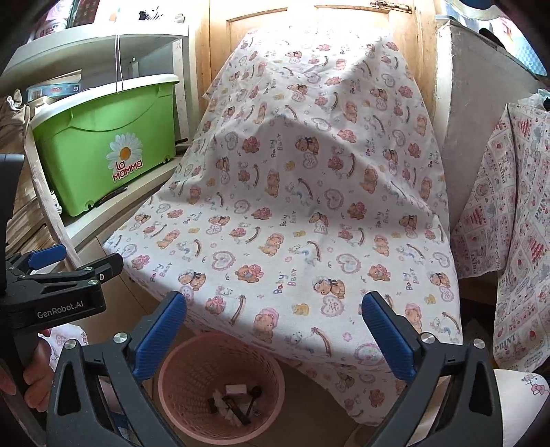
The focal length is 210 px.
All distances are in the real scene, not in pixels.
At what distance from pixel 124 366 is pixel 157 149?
61.3 cm

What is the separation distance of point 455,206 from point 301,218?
41.4 cm

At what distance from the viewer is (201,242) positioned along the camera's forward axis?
0.300m

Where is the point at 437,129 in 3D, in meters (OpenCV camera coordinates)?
(0.393, -0.248, 0.353)

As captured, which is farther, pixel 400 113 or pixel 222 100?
pixel 222 100

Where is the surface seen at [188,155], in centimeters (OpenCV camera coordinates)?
(-21.5, -18.9, 47.4)

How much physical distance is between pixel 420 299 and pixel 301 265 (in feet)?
0.523

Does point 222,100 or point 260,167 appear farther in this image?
point 222,100

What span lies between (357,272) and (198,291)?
19.4cm

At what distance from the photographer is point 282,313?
203 millimetres

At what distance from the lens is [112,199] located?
401mm

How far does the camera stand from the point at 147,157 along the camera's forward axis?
0.485m

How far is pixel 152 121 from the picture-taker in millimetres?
445

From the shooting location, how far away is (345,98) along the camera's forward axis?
1.000 feet

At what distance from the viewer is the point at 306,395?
42.8cm

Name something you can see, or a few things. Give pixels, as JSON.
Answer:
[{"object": "patchwork cloth", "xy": [516, 275]}]

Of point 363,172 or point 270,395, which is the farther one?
point 270,395

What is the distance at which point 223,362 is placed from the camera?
0.448 meters
